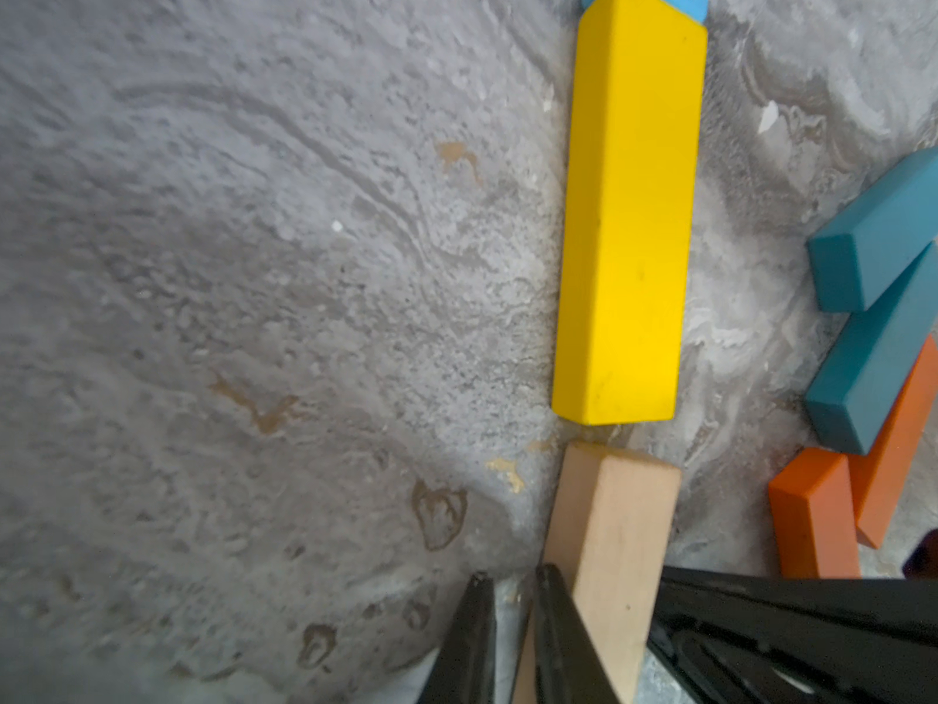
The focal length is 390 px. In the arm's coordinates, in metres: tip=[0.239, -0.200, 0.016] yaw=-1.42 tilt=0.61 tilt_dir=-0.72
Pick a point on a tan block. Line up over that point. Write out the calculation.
Tan block: pixel (607, 536)
Going straight down, the gripper lands at: (509, 574)
Error right in the picture ≈ 0.016 m
Error up in the picture ≈ 0.013 m
Picture right, in the arm's axes = (cos(yaw), sin(yaw)) = (cos(-1.42), sin(-1.42)) = (0.150, -0.989)
Picture up, in the arm's axes = (-sin(yaw), cos(yaw)) = (0.989, 0.150)
Move = error right · picture right + error up · picture up = 0.016 · (0.150, -0.989) + 0.013 · (0.989, 0.150) = (0.015, -0.014) m
Goal = tip + move = (0.239, -0.200) + (0.015, -0.014) = (0.254, -0.214) m
Distance to move = √(0.015² + (-0.014)²) = 0.021 m
Lined up before the move (within 0.02 m)? 0.021 ≥ 0.02, so no
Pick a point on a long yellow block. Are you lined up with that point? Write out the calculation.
Long yellow block: pixel (626, 213)
Going straight down, the gripper lands at: (509, 574)
Error right in the picture ≈ 0.021 m
Error up in the picture ≈ 0.081 m
Picture right, in the arm's axes = (cos(yaw), sin(yaw)) = (cos(-1.42), sin(-1.42)) = (0.150, -0.989)
Picture up, in the arm's axes = (-sin(yaw), cos(yaw)) = (0.989, 0.150)
Move = error right · picture right + error up · picture up = 0.021 · (0.150, -0.989) + 0.081 · (0.989, 0.150) = (0.083, -0.009) m
Goal = tip + move = (0.239, -0.200) + (0.083, -0.009) = (0.322, -0.209) m
Distance to move = √(0.083² + (-0.009)²) = 0.083 m
Lined up (within 0.02 m)? 0.083 ≥ 0.02, so no
